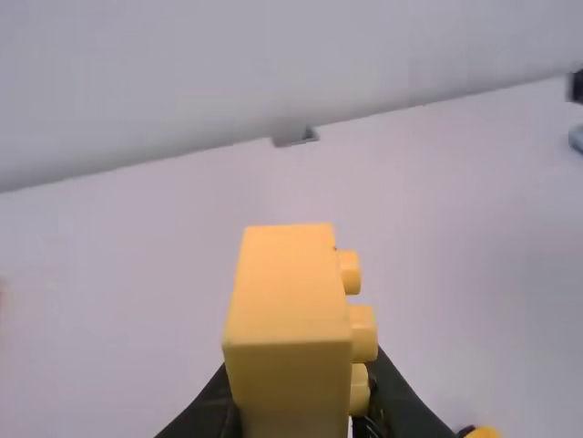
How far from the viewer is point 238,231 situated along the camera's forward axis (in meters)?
0.390

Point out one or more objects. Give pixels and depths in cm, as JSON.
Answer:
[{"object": "yellow block", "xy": [285, 301], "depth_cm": 5.8}]

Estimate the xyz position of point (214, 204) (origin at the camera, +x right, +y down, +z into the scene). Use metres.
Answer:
(-0.099, -0.021, 0.416)

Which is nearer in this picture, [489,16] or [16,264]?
[16,264]

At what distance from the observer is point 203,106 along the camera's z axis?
1.524 ft

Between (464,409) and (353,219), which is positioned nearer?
(464,409)

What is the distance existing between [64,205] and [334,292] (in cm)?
45.4

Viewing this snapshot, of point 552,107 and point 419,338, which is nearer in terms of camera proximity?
point 419,338

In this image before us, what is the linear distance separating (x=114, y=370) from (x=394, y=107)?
522mm

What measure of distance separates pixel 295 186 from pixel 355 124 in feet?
0.521

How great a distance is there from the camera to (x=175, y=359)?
0.298 metres

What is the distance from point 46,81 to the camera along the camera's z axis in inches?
15.04

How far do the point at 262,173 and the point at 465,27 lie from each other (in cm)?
37.5

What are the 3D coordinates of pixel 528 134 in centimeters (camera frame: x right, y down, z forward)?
(33.2, -12.7, 51.1)

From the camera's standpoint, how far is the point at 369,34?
0.475 meters

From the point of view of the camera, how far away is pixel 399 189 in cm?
43.4

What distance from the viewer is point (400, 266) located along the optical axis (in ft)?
1.180

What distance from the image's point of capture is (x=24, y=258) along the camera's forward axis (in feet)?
1.198
